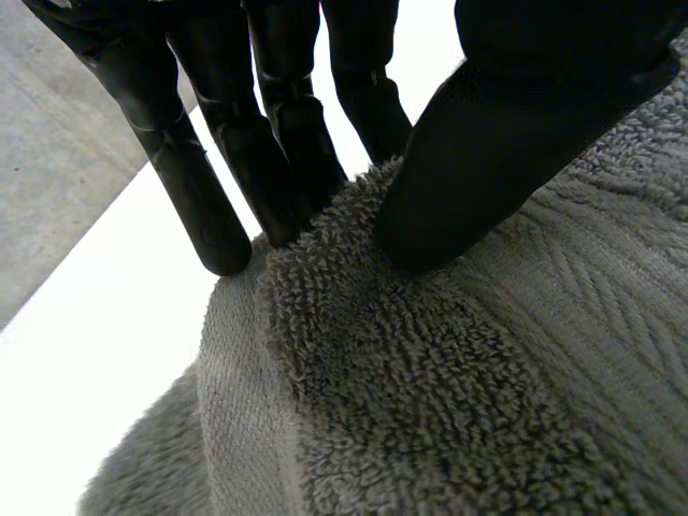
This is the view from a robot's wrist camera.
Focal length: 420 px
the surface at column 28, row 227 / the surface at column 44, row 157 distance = 0.076 metres
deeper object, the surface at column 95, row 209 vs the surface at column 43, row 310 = the surface at column 95, row 209
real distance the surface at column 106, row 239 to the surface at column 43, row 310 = 0.084 metres
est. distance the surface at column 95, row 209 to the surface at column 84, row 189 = 0.024 metres
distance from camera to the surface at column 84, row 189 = 0.470 metres
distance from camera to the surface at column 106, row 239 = 0.415 metres
